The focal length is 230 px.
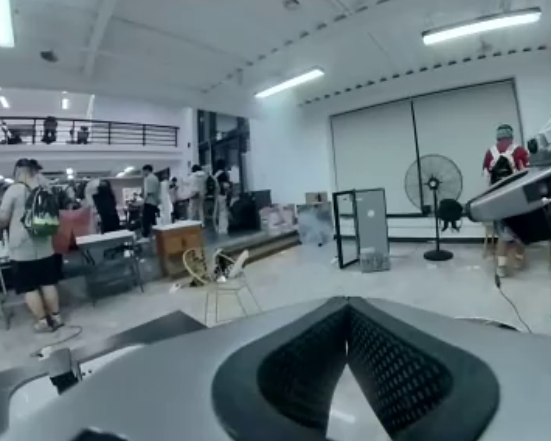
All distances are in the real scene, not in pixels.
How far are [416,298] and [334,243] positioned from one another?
8.305 ft

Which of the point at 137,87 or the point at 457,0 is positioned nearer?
the point at 457,0

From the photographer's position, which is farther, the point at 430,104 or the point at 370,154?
the point at 370,154

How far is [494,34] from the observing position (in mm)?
1497

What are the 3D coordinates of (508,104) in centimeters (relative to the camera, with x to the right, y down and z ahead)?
(346.9, -171.1, 214.9)

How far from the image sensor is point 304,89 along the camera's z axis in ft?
12.577

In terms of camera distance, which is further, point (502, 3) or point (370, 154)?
point (370, 154)

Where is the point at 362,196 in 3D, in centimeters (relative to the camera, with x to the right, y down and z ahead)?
(103.8, -27.8, 269.2)

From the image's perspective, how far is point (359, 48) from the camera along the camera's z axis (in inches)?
94.68

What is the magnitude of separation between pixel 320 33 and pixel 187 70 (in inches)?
77.82

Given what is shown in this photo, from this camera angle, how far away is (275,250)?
4.413m

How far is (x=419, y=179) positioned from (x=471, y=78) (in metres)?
1.948

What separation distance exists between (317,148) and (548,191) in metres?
4.843

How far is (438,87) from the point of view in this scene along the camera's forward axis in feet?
9.106

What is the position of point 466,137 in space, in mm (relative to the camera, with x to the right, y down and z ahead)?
(2993, -1280, 2763)

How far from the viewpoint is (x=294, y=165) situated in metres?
5.183

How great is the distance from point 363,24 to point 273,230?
3.917m

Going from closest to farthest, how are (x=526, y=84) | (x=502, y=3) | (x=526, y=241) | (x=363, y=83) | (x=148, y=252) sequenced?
(x=526, y=241) → (x=502, y=3) → (x=526, y=84) → (x=363, y=83) → (x=148, y=252)

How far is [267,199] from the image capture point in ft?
17.819

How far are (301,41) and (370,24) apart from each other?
83.5 cm

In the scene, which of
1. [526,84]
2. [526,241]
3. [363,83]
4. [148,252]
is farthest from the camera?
[148,252]

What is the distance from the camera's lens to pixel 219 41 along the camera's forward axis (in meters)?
2.309

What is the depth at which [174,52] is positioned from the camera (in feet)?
8.106
